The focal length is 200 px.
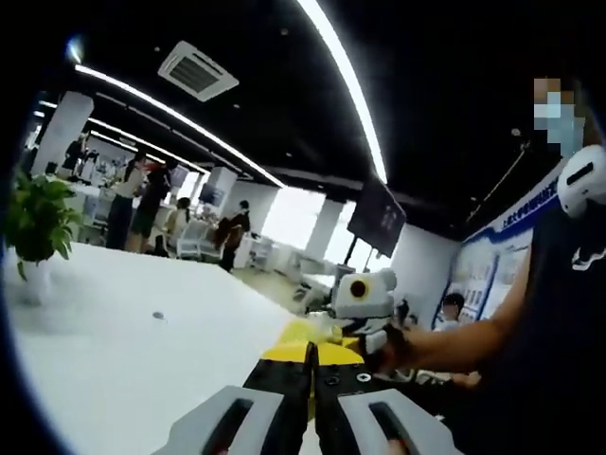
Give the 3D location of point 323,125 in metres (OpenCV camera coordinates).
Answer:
(0.141, -1.734, 2.472)

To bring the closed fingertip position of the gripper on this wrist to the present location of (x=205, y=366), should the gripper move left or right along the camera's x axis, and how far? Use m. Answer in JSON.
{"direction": "left", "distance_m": 0.272}

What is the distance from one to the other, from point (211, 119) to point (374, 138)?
2.957 meters

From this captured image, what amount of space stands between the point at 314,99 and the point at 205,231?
2.466 metres

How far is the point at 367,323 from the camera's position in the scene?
0.799 feet

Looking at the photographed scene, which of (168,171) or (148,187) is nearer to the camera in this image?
(148,187)

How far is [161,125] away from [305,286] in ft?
16.927

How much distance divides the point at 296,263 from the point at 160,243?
3.508 m

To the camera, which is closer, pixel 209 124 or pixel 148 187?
pixel 148 187

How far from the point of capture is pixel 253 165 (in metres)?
4.618

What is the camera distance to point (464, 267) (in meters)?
3.034

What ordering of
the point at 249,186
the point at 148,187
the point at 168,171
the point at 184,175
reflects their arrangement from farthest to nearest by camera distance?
the point at 249,186 → the point at 184,175 → the point at 168,171 → the point at 148,187

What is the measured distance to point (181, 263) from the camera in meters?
1.011

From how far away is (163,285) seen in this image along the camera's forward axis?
0.659 metres

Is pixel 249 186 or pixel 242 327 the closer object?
pixel 242 327

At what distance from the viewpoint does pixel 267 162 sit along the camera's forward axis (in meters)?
4.735

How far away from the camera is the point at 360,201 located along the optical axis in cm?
94.0

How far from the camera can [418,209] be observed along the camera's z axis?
12.468 feet

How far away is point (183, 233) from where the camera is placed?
91.99 inches

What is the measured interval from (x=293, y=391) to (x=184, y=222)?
2958 mm

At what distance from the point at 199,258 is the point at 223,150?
3402mm

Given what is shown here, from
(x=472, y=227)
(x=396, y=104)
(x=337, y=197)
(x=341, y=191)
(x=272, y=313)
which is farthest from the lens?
(x=337, y=197)

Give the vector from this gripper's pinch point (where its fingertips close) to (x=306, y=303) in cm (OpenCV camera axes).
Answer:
(-8.9, 67.8, 241.1)

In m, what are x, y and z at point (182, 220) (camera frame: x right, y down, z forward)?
(-1.829, -0.380, 2.346)

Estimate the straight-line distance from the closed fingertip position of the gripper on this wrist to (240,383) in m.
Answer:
0.433

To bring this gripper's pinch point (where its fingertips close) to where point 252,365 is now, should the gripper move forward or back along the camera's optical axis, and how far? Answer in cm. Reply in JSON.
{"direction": "forward", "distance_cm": 36.5}

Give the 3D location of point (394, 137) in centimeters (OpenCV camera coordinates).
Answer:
(105.0, -142.1, 216.6)
